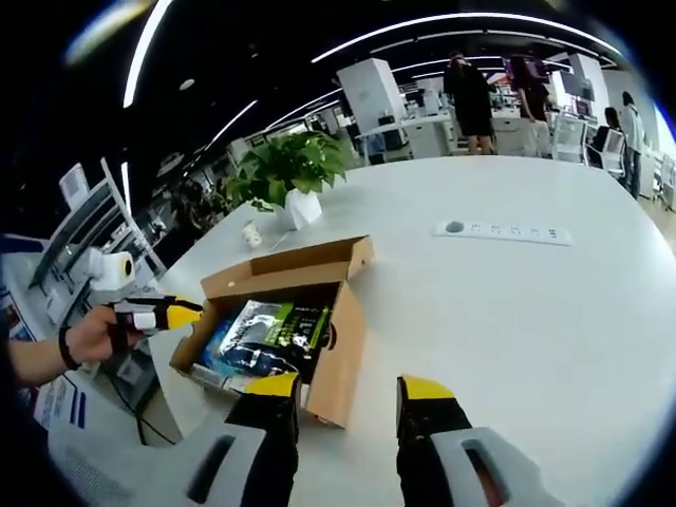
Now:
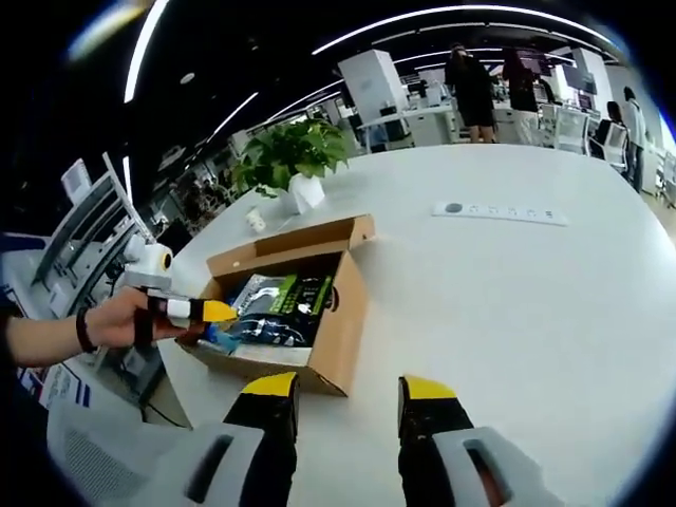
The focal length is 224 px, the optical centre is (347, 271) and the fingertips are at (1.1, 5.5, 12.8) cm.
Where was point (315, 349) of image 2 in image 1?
[312, 388]
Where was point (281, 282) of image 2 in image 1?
[277, 310]
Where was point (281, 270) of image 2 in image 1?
[277, 297]
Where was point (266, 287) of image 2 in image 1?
[262, 314]
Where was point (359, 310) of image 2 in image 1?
[357, 341]
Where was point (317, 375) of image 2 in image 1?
[315, 416]
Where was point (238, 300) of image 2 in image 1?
[233, 327]
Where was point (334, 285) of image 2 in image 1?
[331, 321]
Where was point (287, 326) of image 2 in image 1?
[283, 360]
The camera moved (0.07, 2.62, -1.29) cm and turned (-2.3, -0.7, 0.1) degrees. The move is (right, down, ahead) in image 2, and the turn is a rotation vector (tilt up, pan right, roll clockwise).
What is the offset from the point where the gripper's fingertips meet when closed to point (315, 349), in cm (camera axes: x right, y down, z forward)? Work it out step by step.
Same point in image 1: (312, 388)
Lens distortion: too large to triangulate
Estimated depth ≈ 18.3 cm
Right of the camera ≈ -2.8 cm
Down from the camera ≈ 6.6 cm
Offset = (right, down, depth) − fingertips = (-2.8, 6.6, 18.3) − (1.1, 5.5, 12.8) = (-3.9, 1.1, 5.5) cm
Between the fingers? no
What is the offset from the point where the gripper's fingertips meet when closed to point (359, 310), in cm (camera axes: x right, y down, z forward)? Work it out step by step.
Same point in image 1: (357, 341)
Lens distortion: too large to triangulate
Estimated depth ≈ 28.7 cm
Right of the camera = (x − centre x) × depth ÷ focal length = (359 − 347) × 28.7 ÷ 224 = 1.5 cm
Down from the camera = (y − centre y) × depth ÷ focal length = (310 − 271) × 28.7 ÷ 224 = 5.0 cm
Offset = (right, down, depth) − fingertips = (1.5, 5.0, 28.7) − (1.1, 5.5, 12.8) = (0.4, -0.5, 15.9) cm
Between the fingers? no
